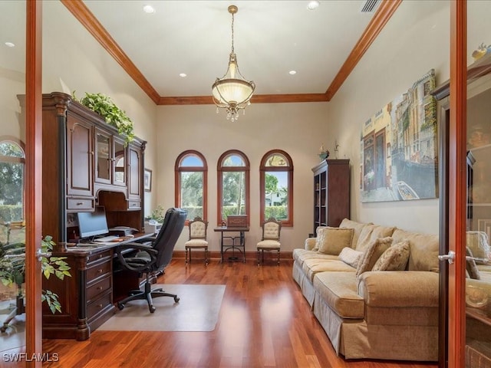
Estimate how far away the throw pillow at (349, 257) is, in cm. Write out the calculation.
Endpoints: (340, 252), (359, 260)
True size ≈ 26.0 cm
Size in the image = √((359 − 340)² + (260 − 252)²) = 21 px
Focal length ≈ 290 px
Distance = focal length × true size ÷ size in the image = 290 × 26.0 ÷ 21 = 359.0 cm
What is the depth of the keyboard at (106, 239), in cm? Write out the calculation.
Endpoints: (94, 239), (119, 238)
True size ≈ 31.7 cm
Size in the image = √((119 − 94)² + (239 − 238)²) = 25 px
Distance = focal length × true size ÷ size in the image = 290 × 31.7 ÷ 25 = 367.7 cm
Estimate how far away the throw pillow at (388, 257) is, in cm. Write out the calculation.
Endpoints: (372, 270), (408, 241)
True size ≈ 41.5 cm
Size in the image = √((408 − 372)² + (270 − 241)²) = 46 px
Distance = focal length × true size ÷ size in the image = 290 × 41.5 ÷ 46 = 261.6 cm
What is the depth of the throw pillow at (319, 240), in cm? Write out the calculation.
Endpoints: (321, 226), (315, 251)
True size ≈ 39.8 cm
Size in the image = √((321 − 315)² + (251 − 226)²) = 26 px
Distance = focal length × true size ÷ size in the image = 290 × 39.8 ÷ 26 = 443.9 cm
